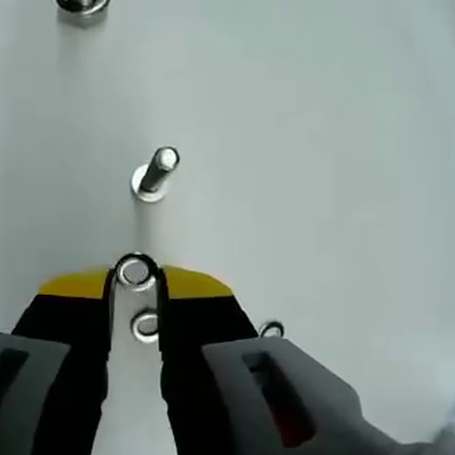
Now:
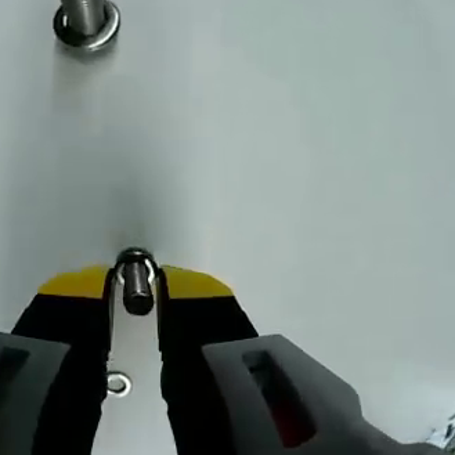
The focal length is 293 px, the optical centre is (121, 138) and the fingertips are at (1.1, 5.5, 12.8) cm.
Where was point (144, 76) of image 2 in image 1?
[134, 55]
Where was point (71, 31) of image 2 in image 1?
[71, 2]
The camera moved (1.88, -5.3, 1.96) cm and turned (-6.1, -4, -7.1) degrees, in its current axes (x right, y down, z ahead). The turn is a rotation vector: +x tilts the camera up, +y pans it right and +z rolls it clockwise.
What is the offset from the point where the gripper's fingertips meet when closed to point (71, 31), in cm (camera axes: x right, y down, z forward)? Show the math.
Same point in image 1: (71, 2)
Lens distortion: too large to triangulate
Estimated depth ≈ 14.8 cm
Right of the camera ≈ -2.7 cm
Down from the camera ≈ -5.8 cm
Offset = (right, down, depth) - fingertips = (-2.7, -5.8, 14.8) - (1.1, 5.5, 12.8) = (-3.8, -11.3, 2.0) cm
Between the fingers? no
